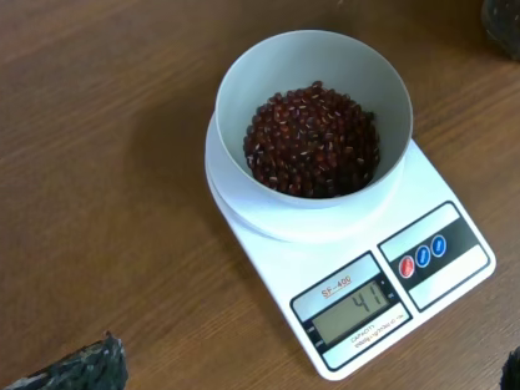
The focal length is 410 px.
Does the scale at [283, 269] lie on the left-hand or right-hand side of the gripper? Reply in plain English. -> Going by the photo, left.
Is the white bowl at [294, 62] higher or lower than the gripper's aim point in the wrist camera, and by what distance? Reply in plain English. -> Target offset 5 centimeters up.
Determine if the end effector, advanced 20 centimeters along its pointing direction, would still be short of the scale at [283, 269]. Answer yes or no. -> no
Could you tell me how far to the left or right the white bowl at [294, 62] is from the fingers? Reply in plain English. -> Something like 2 centimeters left.
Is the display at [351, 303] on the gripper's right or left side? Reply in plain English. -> The display at [351, 303]? right.
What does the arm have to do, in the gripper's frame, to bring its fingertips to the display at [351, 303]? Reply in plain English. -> It's 2 centimeters right, 10 centimeters down and 15 centimeters forward.
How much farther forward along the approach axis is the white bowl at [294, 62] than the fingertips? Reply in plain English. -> Close to 23 centimeters.
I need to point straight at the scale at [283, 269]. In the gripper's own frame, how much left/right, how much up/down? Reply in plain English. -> The sideways and vertical offset from the gripper's axis to the scale at [283, 269] is 3 centimeters left and 8 centimeters down.
